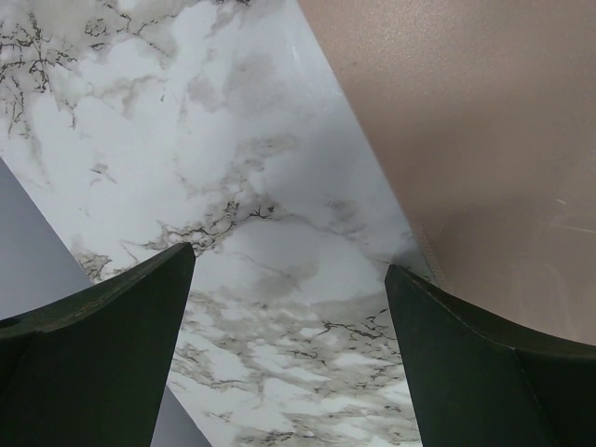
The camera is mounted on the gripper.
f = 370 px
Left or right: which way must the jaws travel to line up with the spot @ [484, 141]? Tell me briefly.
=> Right, that's it.
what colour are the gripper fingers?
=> black
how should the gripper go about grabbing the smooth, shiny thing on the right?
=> gently, by its edge
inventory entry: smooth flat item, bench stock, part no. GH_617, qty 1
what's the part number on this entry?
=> GH_617
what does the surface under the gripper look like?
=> it's a white surface with grey, marble-like veins.
